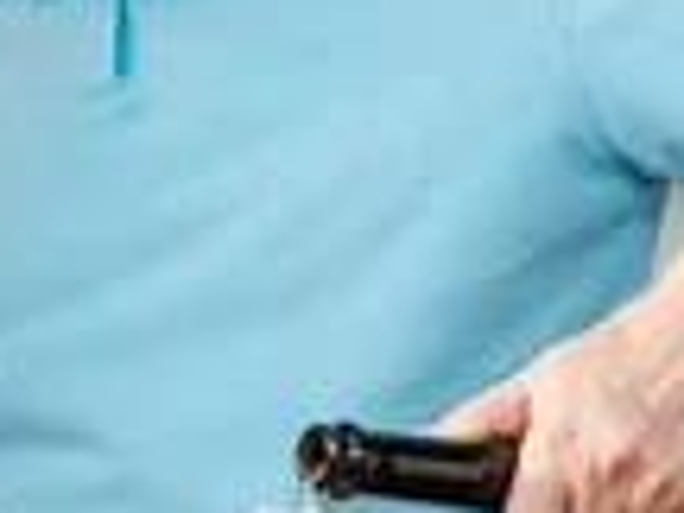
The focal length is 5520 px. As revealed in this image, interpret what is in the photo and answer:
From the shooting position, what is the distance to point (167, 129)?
2.65 m

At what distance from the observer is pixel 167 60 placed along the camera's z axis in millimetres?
2662

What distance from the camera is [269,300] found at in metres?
2.58

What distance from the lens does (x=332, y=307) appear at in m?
2.57

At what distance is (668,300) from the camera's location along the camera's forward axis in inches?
89.5

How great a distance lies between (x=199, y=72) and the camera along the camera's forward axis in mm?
2649

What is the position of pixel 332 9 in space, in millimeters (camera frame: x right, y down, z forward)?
(-5, -118, 2635)

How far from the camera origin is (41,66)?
107 inches

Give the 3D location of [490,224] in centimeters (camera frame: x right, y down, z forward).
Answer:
(7, -1, 256)

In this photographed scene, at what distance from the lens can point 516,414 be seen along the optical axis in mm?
2237

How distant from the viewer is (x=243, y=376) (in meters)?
2.57
